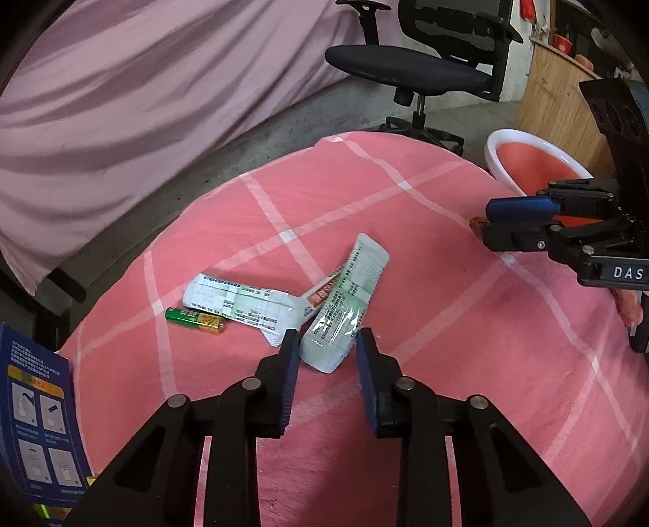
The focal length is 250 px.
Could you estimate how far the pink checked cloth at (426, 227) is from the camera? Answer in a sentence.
The distance between the camera and the pink checked cloth at (426, 227) comes out to 14.6 cm.
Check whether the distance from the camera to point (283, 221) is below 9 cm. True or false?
False.
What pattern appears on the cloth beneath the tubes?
The cloth has a checked pattern of pale intersecting lines.
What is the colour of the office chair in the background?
Black
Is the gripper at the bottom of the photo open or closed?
The gripper is open, with a gap between its two jaws.
